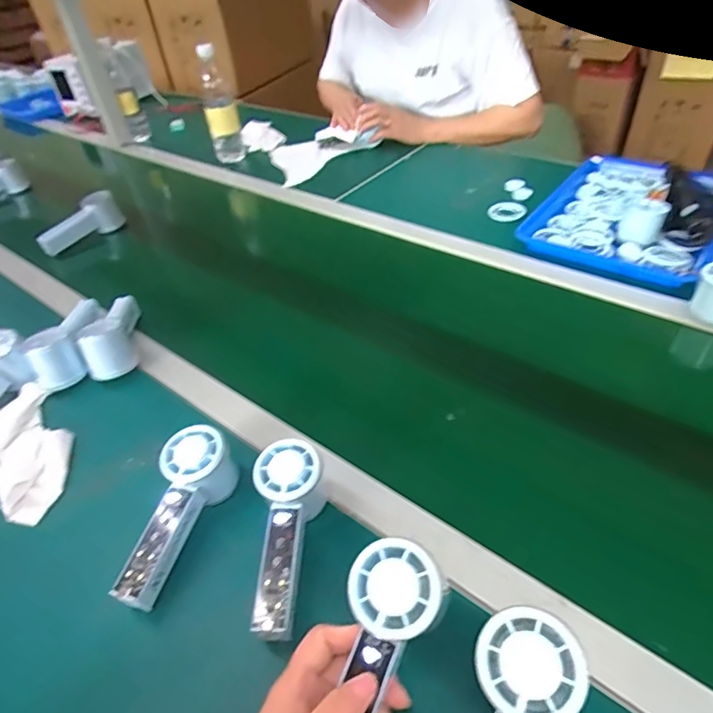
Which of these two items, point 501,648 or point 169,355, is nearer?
point 501,648

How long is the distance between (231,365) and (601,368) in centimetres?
92.7

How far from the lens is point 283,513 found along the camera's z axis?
41.3cm

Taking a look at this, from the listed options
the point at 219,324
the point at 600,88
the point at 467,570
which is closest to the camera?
the point at 467,570

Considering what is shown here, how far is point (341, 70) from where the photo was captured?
1241mm

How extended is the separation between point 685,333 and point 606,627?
16.92 inches

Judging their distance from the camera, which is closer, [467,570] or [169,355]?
[467,570]

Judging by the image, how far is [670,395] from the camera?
1.089 meters

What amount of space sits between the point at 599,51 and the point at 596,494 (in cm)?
210.5

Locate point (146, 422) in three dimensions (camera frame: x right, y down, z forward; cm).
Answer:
(-23.2, 7.3, 55.1)

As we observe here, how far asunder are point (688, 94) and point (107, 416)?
279.3cm

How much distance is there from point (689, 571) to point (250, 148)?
1334mm

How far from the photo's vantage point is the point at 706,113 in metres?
2.280

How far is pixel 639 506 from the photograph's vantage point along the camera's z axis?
1.117 meters

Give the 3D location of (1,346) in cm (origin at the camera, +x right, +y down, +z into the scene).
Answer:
(-42.0, -1.2, 59.2)

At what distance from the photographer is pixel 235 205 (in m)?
1.167

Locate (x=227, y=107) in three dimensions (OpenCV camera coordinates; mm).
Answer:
(-282, -545, 1095)

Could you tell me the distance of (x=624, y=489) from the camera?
3.735ft

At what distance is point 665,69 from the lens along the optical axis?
2278 mm

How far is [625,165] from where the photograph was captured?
0.891 meters

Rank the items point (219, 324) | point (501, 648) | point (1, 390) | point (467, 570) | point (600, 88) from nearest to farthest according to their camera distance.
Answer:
1. point (501, 648)
2. point (467, 570)
3. point (1, 390)
4. point (219, 324)
5. point (600, 88)

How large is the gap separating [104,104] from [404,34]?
781 mm

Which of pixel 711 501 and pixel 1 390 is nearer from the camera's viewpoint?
pixel 1 390
